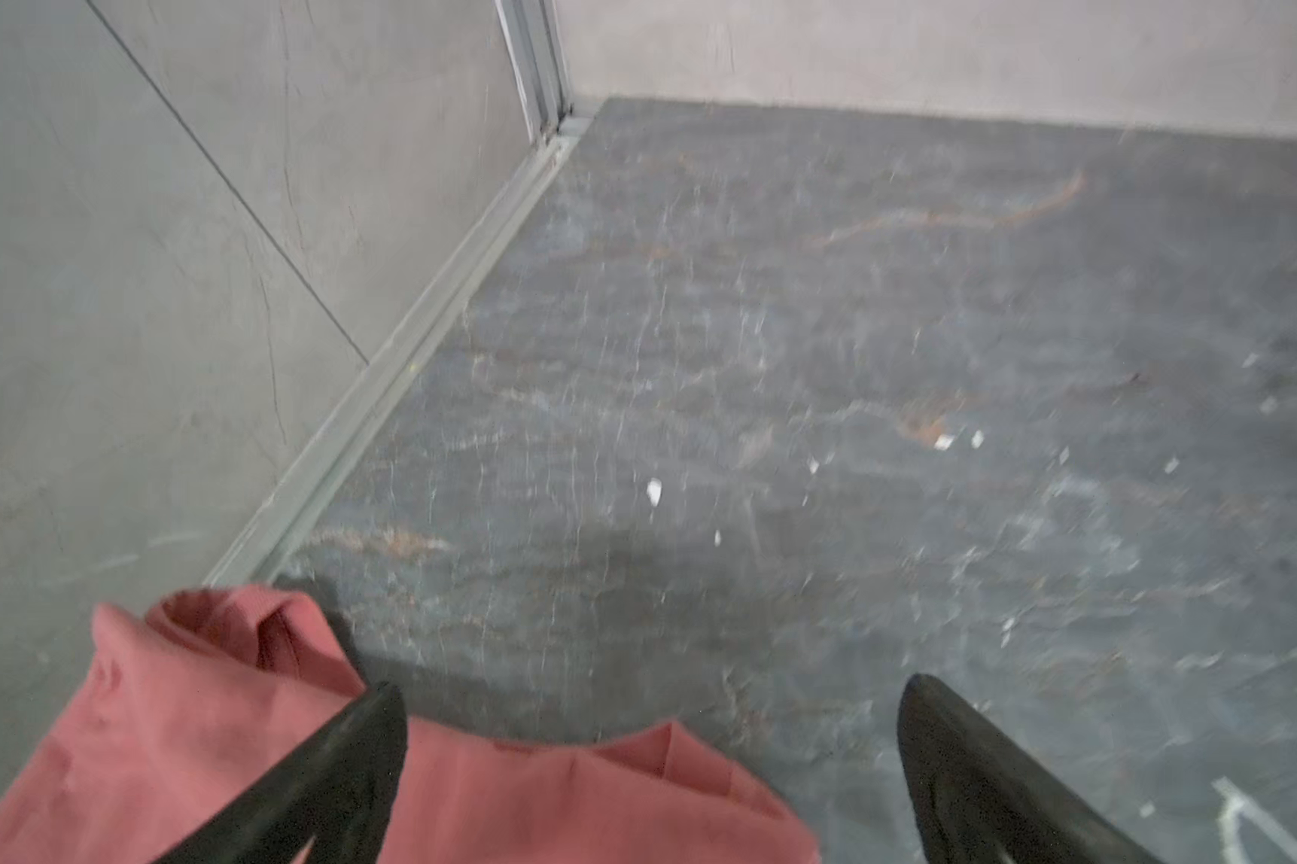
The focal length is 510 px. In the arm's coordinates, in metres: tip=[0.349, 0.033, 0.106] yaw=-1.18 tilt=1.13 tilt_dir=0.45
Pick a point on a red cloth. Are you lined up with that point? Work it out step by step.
Red cloth: pixel (635, 816)
Where the gripper would land if lowered vertically: (676, 773)
Gap right in the image ≈ -0.012 m
Gap up in the image ≈ -0.010 m
Image right, in the arm's axes = (cos(yaw), sin(yaw)) = (cos(-1.18), sin(-1.18)) = (0.381, -0.925)
Image up, in the arm's axes = (-sin(yaw), cos(yaw)) = (0.925, 0.381)
Move = gap right × image right + gap up × image up = -0.012 × (0.381, -0.925) + (-0.010) × (0.925, 0.381) = (-0.014, 0.007) m
New position = tip + move = (0.349, 0.033) + (-0.014, 0.007) = (0.335, 0.040) m
Distance to move = √((-0.014)² + 0.007²) = 0.016 m
Lined up (within 0.02 m)? 0.016 < 0.02, so yes
